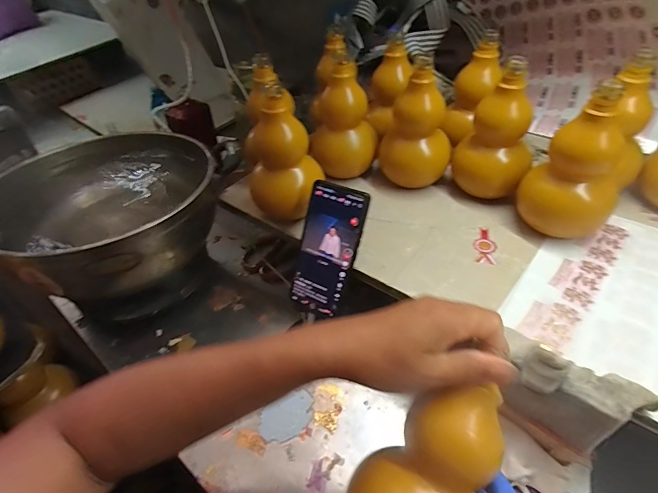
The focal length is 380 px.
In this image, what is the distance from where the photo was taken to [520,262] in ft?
1.449

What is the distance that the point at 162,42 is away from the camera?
906mm

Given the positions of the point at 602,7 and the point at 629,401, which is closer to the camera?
the point at 629,401

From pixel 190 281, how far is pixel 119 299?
104 mm

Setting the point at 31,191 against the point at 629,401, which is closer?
the point at 629,401

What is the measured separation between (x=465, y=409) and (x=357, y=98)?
42.0cm

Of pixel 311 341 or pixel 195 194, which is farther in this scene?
pixel 195 194

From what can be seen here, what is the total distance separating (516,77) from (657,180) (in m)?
0.230

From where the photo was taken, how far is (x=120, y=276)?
467 mm

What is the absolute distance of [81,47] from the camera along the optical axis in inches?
43.47

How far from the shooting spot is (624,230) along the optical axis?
1.528 feet

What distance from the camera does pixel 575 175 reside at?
1.378 feet

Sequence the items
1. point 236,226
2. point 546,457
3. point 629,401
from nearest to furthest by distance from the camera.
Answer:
point 629,401 → point 546,457 → point 236,226

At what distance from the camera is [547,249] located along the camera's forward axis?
1.481ft

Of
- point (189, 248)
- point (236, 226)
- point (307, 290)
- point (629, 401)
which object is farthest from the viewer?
point (236, 226)

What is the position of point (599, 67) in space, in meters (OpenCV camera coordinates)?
(0.411, -0.272, 0.572)

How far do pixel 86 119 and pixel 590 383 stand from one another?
1218mm

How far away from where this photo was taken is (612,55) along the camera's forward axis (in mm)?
550

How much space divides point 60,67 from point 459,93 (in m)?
1.048

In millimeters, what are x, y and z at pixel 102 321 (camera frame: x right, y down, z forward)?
(-315, 103, 522)

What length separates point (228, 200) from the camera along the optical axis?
0.566 metres

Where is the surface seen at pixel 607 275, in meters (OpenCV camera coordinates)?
(0.310, 0.032, 0.418)

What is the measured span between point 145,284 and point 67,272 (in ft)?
0.307
